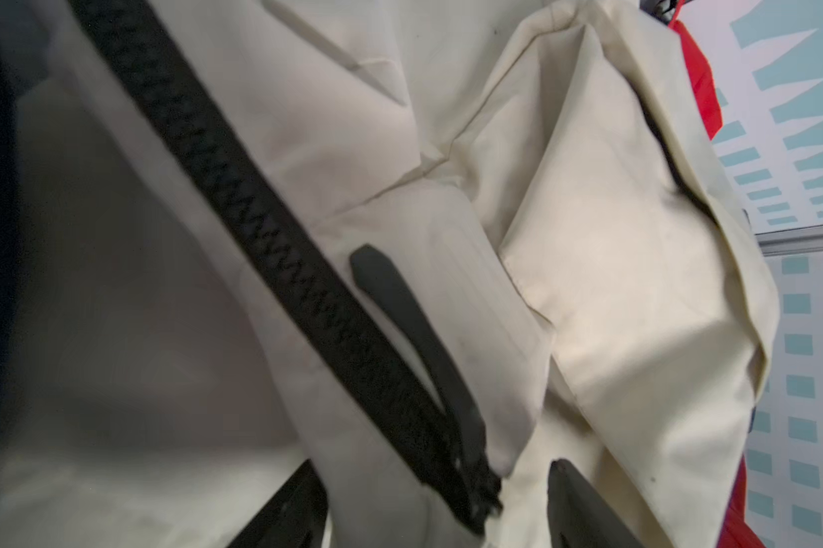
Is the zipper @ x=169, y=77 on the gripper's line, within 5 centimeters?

no

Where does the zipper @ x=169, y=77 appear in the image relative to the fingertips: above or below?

above

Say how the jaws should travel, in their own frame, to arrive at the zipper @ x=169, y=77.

4.9 centimeters left, 9.3 centimeters up, 0.9 centimeters forward

